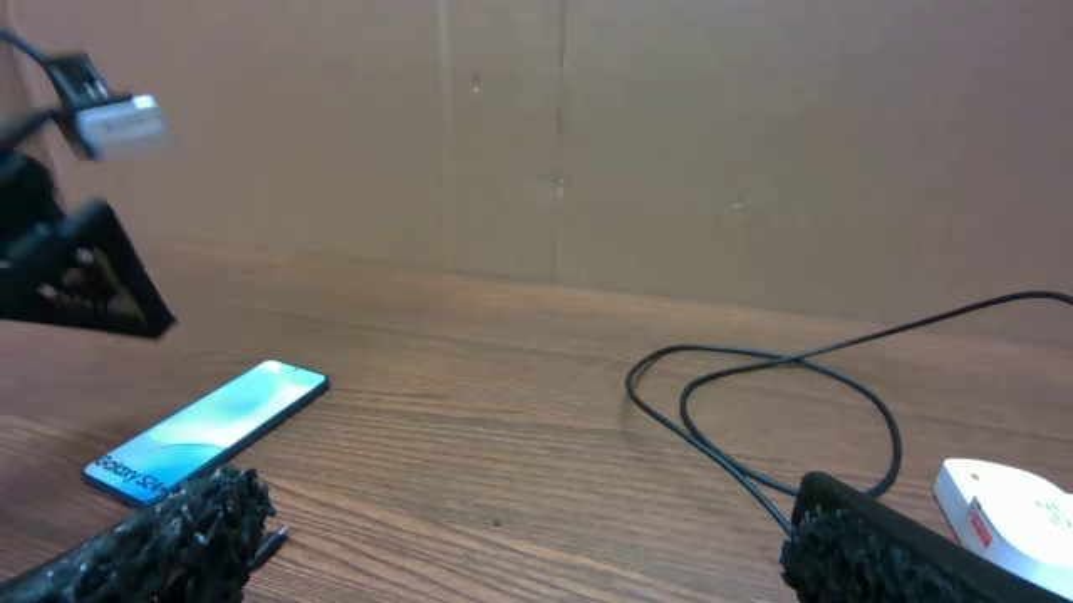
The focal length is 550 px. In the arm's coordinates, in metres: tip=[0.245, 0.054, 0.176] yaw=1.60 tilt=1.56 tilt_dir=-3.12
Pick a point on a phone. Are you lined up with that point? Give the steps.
Phone: at (195, 441)
Where the gripper would land if lowered straight down: below the image
Gap right in the image ≈ -0.236 m
Gap up in the image ≈ 0.231 m
Image right, in the arm's axes = (cos(yaw), sin(yaw)) = (cos(1.60), sin(1.60)) = (-0.029, 1.000)
Image up, in the arm's axes = (-sin(yaw), cos(yaw)) = (-1.000, -0.029)
Move = gap right * image right + gap up * image up = -0.236 * (-0.029, 1.000) + 0.231 * (-1.000, -0.029) = (-0.224, -0.243) m
Goal = tip + move = (0.245, 0.054) + (-0.224, -0.243) = (0.021, -0.189) m
Length of the move = sqrt((-0.224)^2 + (-0.243)^2) = 0.330 m
Lined up (within 0.02 m)? 0.330 >= 0.02, so no
